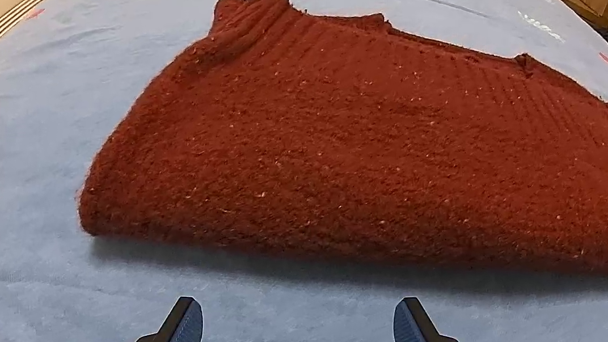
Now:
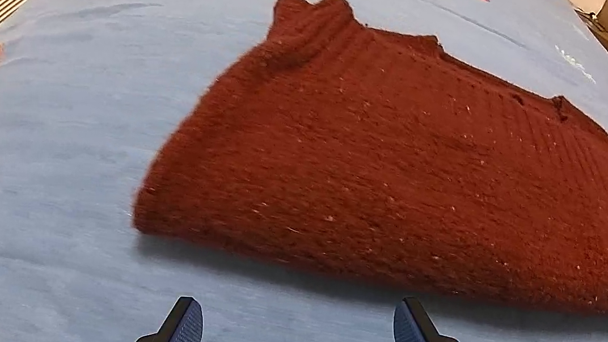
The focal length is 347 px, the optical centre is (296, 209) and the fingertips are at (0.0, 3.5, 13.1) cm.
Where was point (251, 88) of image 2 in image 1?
[185, 84]
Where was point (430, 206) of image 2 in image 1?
[371, 170]
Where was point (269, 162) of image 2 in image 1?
[200, 149]
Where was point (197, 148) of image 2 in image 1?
[132, 145]
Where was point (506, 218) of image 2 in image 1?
[462, 174]
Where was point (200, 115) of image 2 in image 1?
[134, 115]
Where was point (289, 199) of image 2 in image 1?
[220, 181]
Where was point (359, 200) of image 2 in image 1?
[292, 173]
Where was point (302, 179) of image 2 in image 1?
[233, 160]
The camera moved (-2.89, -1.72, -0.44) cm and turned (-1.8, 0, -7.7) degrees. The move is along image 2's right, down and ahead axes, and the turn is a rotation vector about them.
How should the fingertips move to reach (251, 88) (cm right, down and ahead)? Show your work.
In image 1: (185, 84)
Lens distortion: too large to triangulate
Depth by eye ≈ 19.1 cm
Right of the camera ≈ -2.6 cm
Down from the camera ≈ -7.0 cm
Offset = (right, down, depth) − fingertips = (-2.6, -7.0, 19.1) − (0.0, 3.5, 13.1) = (-2.6, -10.5, 6.0) cm
Would closing now pinch that exact spot? no
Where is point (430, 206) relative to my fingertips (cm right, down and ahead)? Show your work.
In image 1: (371, 170)
Lens distortion: too large to triangulate
Depth by eye ≈ 16.5 cm
Right of the camera ≈ 6.7 cm
Down from the camera ≈ -0.2 cm
Offset = (right, down, depth) − fingertips = (6.7, -0.2, 16.5) − (0.0, 3.5, 13.1) = (6.7, -3.7, 3.4) cm
Would closing now pinch that exact spot? no
